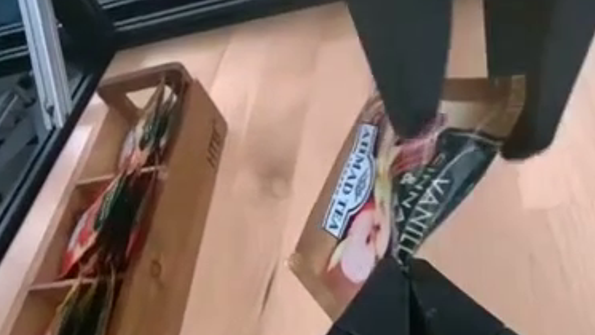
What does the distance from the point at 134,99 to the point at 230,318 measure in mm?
190

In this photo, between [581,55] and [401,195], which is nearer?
[581,55]

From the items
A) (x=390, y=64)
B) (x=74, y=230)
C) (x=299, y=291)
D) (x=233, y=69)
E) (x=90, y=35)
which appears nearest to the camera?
(x=390, y=64)

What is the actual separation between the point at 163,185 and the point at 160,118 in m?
0.06

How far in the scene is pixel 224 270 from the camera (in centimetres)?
32.3

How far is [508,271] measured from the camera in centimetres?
25.5

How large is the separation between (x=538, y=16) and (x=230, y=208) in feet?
0.92

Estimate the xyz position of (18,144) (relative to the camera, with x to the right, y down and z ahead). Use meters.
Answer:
(-1.125, -0.088, 2.215)

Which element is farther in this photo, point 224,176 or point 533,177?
point 224,176

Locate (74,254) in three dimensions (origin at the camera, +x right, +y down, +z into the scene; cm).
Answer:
(-12.7, 5.0, 30.5)

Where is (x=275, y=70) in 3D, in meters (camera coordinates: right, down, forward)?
(-0.017, -0.080, 0.445)

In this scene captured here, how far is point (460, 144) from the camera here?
0.11 meters

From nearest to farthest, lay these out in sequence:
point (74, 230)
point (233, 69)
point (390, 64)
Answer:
1. point (390, 64)
2. point (74, 230)
3. point (233, 69)

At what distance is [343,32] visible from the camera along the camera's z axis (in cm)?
44.5

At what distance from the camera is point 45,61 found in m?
0.50

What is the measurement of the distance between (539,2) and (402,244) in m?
0.06

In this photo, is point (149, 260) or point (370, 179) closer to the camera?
point (370, 179)

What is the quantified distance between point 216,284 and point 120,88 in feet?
0.55

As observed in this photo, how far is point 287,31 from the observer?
1.566 feet

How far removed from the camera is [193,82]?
0.38 metres

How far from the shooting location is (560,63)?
0.09 meters

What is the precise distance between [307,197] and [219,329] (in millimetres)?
99

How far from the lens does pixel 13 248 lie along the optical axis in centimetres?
41.4
